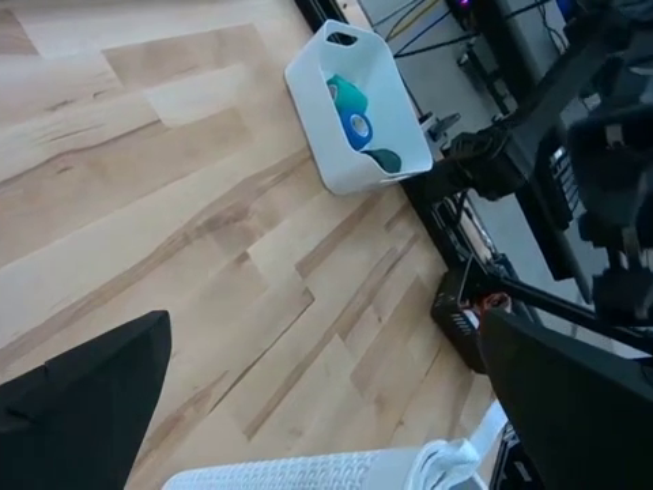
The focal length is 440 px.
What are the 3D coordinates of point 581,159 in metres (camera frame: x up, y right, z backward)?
(0.069, 0.205, -0.374)

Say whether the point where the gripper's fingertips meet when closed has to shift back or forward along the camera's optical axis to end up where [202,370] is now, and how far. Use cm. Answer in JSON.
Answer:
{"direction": "forward", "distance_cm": 23.2}

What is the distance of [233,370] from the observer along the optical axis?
363mm

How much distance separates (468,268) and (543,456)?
1.838ft

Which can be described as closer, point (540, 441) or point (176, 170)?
point (540, 441)

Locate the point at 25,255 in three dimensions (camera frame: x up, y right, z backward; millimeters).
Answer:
(-7, -199, -273)

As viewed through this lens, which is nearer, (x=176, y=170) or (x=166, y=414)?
(x=166, y=414)

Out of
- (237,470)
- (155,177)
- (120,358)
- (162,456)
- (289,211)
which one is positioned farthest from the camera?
(289,211)

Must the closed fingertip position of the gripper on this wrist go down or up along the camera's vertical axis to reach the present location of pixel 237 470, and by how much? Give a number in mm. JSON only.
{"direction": "down", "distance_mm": 120}

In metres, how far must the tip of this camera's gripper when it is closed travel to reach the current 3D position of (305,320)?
0.337

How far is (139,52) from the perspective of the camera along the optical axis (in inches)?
15.37

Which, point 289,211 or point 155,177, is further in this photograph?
point 289,211

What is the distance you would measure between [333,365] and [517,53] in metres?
0.762

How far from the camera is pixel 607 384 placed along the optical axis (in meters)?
0.073

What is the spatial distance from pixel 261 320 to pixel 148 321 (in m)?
0.313

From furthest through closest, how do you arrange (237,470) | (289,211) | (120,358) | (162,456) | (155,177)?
(289,211), (155,177), (162,456), (237,470), (120,358)

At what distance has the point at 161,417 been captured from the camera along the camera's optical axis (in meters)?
0.307

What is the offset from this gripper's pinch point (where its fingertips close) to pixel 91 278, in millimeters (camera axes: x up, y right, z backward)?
(-4, -168, -190)

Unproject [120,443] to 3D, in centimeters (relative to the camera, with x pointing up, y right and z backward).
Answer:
(-3.7, -3.8, -7.8)

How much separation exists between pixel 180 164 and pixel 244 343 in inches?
6.69

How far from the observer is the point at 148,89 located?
0.386 meters

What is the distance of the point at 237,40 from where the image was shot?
0.493 m

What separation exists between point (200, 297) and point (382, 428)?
25.2cm

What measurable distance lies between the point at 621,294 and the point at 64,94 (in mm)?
482

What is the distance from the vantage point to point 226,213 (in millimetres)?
409

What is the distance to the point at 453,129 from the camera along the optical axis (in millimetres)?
791

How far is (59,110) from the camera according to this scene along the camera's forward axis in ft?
1.046
